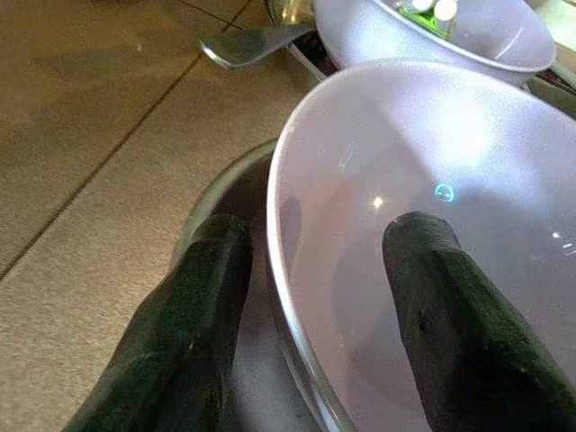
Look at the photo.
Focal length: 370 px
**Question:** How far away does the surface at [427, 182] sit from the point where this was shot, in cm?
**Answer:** 15.6

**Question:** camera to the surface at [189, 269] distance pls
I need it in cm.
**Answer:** 7.1

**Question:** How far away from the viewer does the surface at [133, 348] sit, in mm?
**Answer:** 58

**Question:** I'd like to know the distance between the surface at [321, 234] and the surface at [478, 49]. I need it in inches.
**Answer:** 7.3

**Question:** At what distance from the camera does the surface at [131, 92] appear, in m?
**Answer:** 0.175

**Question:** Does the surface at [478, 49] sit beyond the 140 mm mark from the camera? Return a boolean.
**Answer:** True

